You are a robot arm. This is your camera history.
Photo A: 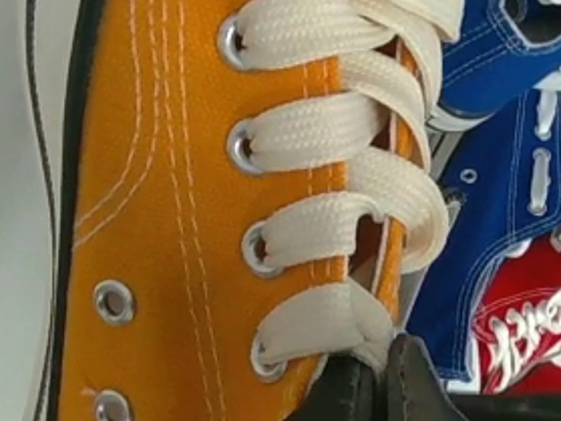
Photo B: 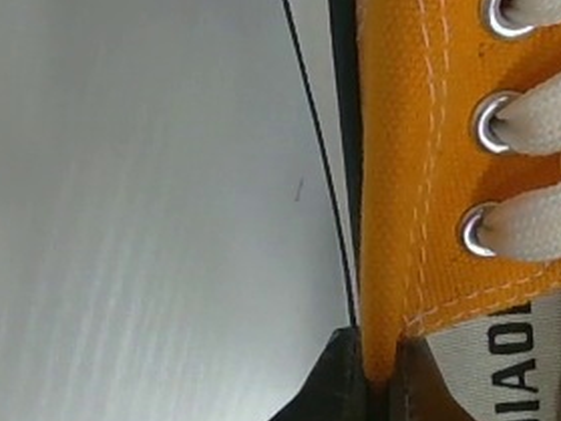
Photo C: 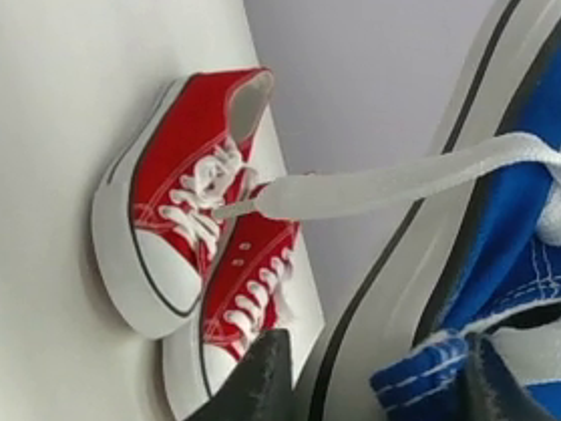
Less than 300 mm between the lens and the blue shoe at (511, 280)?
Yes.
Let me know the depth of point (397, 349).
Maybe 133 mm.
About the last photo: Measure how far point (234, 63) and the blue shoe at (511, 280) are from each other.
About 646 mm, straight-line.
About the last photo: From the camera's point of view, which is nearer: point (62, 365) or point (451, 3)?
Should be point (62, 365).
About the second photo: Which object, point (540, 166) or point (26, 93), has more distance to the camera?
Point (26, 93), it's more distant.
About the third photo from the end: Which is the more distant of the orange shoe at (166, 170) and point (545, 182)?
It would be point (545, 182).
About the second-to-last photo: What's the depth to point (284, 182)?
About 208 mm from the camera.
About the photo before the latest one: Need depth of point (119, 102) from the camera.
196 mm.
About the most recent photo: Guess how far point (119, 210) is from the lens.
507 mm, roughly.
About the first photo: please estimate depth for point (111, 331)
Maybe 153 mm.
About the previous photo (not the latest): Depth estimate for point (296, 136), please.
It's 207 mm away.
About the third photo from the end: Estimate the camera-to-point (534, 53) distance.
Maybe 328 mm.
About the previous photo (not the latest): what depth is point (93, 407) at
I'd estimate 207 mm.
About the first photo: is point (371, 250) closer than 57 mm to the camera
No.
